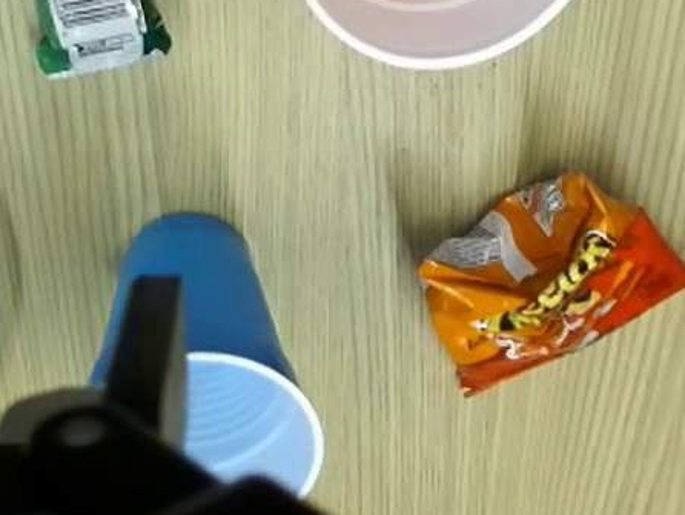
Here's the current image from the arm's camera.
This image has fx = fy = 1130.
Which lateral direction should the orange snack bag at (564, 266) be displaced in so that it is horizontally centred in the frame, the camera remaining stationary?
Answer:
left
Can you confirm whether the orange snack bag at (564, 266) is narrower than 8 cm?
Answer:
no
